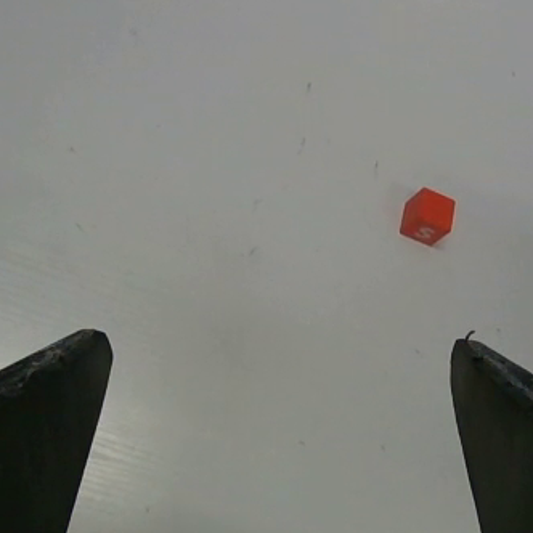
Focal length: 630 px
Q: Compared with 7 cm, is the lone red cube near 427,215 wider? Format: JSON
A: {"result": false}
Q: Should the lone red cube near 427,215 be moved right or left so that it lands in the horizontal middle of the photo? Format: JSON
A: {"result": "left"}
